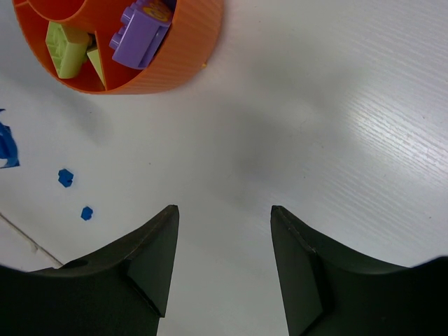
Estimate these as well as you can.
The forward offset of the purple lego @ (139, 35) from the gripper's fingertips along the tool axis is 3.1 inches.
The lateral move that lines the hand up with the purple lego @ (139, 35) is 1.8 inches left.
